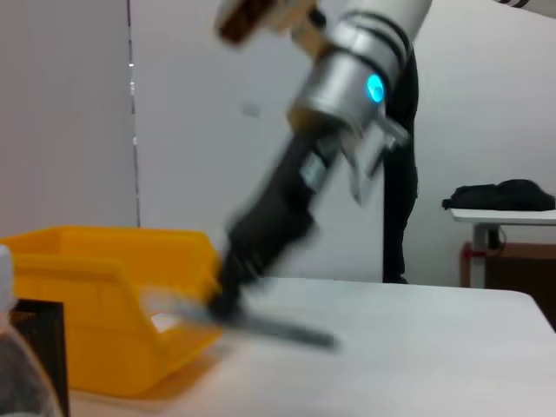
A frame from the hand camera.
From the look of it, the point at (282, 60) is 81.4 cm from the camera.
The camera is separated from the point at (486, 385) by 46.5 cm.
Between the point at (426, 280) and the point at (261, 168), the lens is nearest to the point at (261, 168).
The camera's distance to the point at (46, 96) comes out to 67.4 cm.
